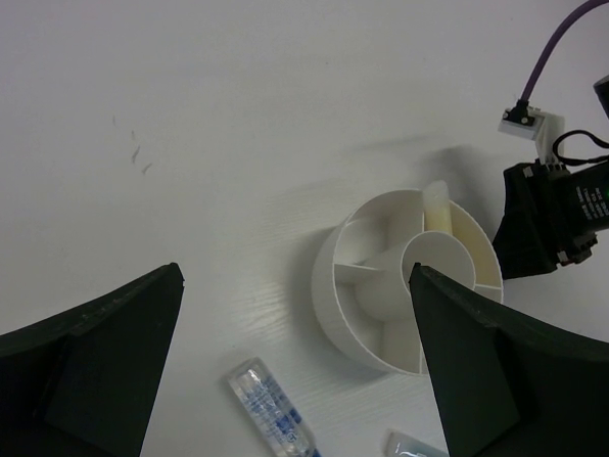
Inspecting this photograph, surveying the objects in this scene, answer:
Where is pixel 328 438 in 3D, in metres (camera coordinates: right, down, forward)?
(0.021, 0.185, 0.352)

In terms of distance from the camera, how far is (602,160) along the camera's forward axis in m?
0.342

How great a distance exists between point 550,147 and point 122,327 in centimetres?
39.3

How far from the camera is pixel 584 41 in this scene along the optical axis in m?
0.583

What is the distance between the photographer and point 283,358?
361 mm

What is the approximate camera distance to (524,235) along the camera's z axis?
1.187 ft

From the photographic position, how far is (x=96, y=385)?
9.3 centimetres

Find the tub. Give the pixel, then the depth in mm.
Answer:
(390, 286), 295 mm

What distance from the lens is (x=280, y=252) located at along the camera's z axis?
15.26 inches

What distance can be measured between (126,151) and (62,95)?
81mm

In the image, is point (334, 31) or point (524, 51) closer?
point (334, 31)

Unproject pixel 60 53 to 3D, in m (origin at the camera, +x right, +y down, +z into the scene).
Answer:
(-0.238, -0.171, 0.391)

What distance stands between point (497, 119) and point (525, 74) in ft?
0.324

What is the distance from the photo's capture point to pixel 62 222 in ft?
1.148

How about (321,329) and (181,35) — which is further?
(181,35)

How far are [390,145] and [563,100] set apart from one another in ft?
0.936

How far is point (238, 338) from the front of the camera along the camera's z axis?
0.357 m

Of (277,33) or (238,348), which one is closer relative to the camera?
(238,348)
